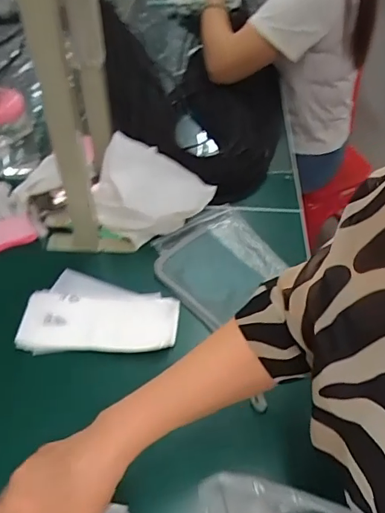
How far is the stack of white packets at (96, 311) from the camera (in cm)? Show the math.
Endpoints: (24, 312), (179, 310)
Actual size ≈ 20.6 cm
Size in pixels = √((179 - 24)² + (312 - 310)²) = 155 px
Focal length ≈ 470 px
Depth = focal length × actual size / size in pixels = 470 × 20.6 / 155 = 62.5 cm
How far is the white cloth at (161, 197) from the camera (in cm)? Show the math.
Endpoints: (107, 147), (203, 209)
Actual size ≈ 16.9 cm
Size in pixels = √((203 - 107)² + (209 - 147)²) = 114 px
Depth = focal length × actual size / size in pixels = 470 × 16.9 / 114 = 69.7 cm
